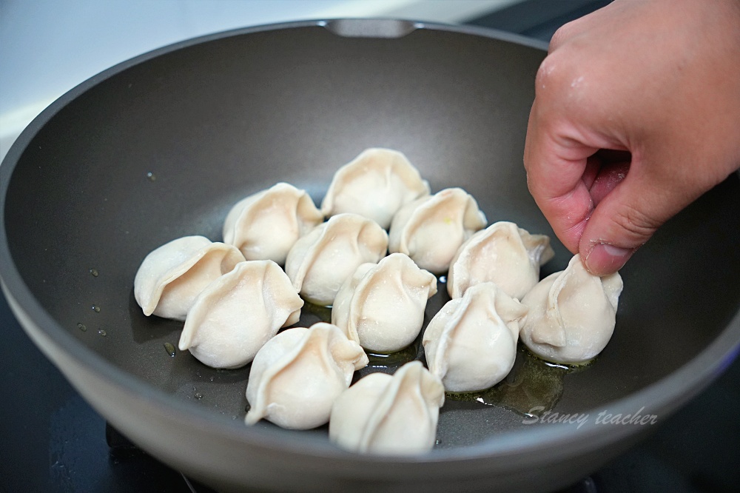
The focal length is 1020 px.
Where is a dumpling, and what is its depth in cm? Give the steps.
Location: (240, 314)
Edge pixels: (190, 351), (286, 277)
Size in the image = √((286 − 190)² + (351 − 277)²) = 121 px
Real size ≈ 4.7 cm
Distance = focal length × real size / size in the image = 1020 × 4.7 / 121 = 39.6 cm
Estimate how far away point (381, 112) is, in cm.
47.9
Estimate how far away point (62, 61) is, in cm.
45.6
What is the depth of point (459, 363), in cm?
37.9
